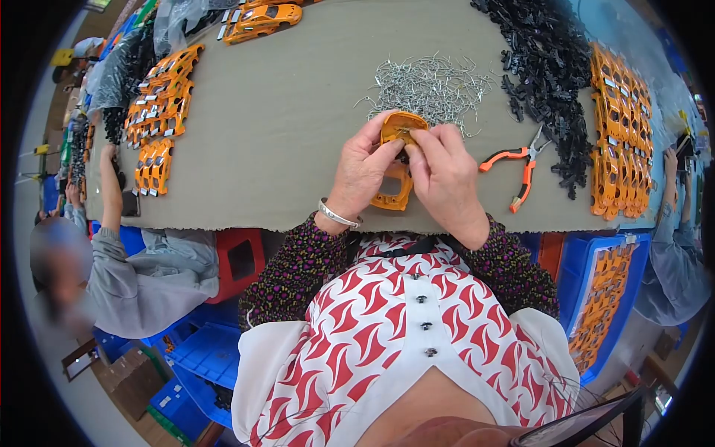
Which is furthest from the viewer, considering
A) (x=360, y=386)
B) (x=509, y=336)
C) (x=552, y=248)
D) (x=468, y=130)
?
(x=552, y=248)

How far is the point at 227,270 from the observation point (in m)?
0.745

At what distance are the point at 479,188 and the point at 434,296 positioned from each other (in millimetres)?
187

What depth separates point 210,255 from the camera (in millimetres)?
647

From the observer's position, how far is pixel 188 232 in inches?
22.81

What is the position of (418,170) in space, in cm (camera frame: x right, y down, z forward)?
(5.6, -5.4, 24.9)

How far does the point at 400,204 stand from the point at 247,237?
2.656 feet

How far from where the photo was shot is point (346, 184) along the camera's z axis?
0.821ft

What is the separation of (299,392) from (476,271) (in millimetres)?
257

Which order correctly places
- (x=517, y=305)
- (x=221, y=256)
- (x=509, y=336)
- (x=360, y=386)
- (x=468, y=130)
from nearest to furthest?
1. (x=360, y=386)
2. (x=509, y=336)
3. (x=517, y=305)
4. (x=468, y=130)
5. (x=221, y=256)

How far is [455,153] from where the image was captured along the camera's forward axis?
221 millimetres

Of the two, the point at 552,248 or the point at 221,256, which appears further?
the point at 221,256

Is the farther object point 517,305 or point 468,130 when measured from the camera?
point 468,130

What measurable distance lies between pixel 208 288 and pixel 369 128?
0.604 metres

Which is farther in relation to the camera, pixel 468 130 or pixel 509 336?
pixel 468 130

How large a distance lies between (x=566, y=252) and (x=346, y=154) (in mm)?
598

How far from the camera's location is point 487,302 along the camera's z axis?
0.236 m

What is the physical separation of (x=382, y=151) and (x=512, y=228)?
0.835ft

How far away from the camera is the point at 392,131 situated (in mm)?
269

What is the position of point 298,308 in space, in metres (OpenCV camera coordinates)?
(-0.097, 0.125, 0.297)

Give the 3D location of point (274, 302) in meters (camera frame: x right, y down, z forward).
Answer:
(-0.123, 0.109, 0.273)

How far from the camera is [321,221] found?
27.0 cm

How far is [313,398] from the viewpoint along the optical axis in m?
0.147
